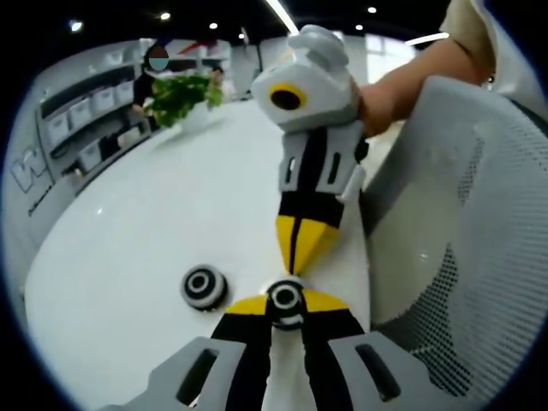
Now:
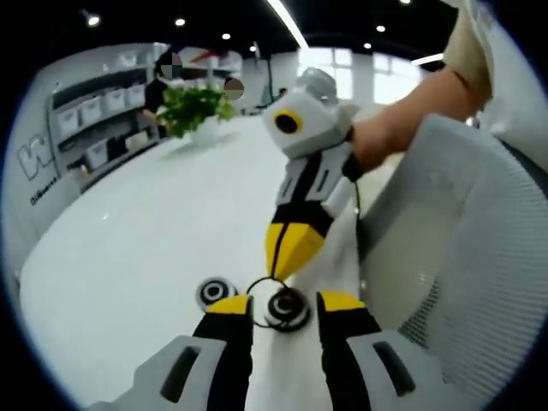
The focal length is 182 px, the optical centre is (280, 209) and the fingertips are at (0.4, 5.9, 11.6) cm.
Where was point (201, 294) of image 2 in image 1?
[185, 286]
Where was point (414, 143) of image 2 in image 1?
[416, 110]
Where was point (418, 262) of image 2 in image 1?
[423, 241]
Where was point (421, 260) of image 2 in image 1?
[427, 239]
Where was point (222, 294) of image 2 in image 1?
[207, 284]
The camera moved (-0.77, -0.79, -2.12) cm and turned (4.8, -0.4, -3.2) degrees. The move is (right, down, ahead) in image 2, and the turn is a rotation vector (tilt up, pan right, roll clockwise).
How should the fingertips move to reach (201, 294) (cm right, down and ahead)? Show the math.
Same point in image 1: (185, 286)
Lens distortion: too large to triangulate
Depth ≈ 15.7 cm
Right of the camera ≈ -7.9 cm
Down from the camera ≈ 8.5 cm
From the fingertips = (right, down, depth) - fingertips = (-7.9, 8.5, 15.7) - (0.4, 5.9, 11.6) = (-8.3, 2.6, 4.1) cm
Would the fingertips close on that exact spot? no
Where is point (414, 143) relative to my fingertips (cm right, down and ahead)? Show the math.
Same point in image 1: (416, 110)
Lens distortion: too large to triangulate
Depth ≈ 16.9 cm
Right of the camera ≈ 16.7 cm
Down from the camera ≈ -8.2 cm
From the fingertips = (right, down, depth) - fingertips = (16.7, -8.2, 16.9) - (0.4, 5.9, 11.6) = (16.3, -14.1, 5.3) cm
Would the fingertips close on that exact spot? no
